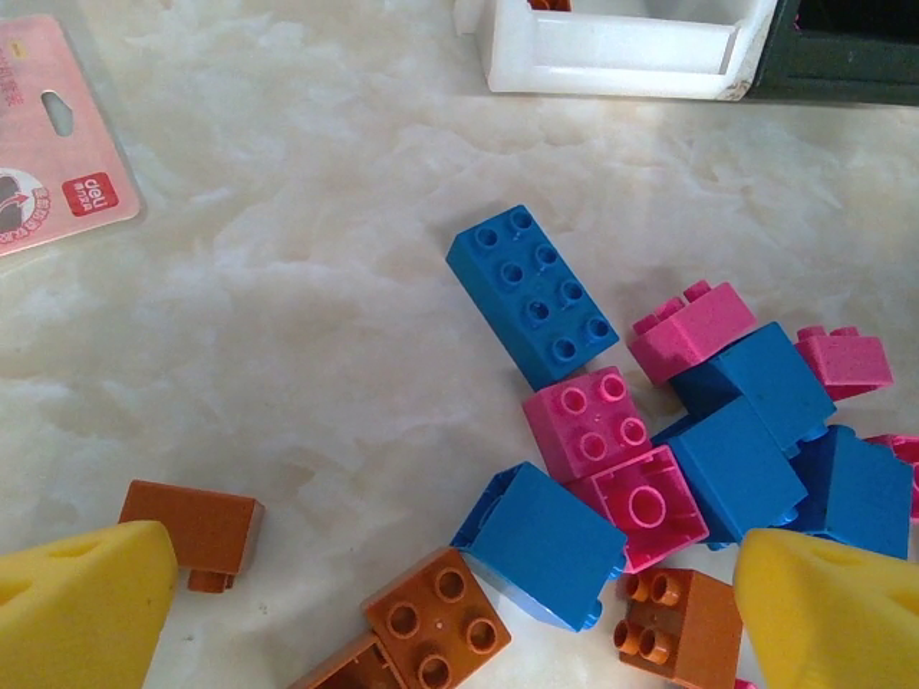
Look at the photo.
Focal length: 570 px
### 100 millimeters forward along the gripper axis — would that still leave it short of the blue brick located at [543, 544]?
no

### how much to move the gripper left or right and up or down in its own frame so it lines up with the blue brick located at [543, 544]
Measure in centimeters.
2.6 centimeters to the right, then 4.9 centimeters down

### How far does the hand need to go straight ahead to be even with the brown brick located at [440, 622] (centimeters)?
approx. 3.9 centimeters

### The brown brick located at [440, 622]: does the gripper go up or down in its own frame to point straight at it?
down

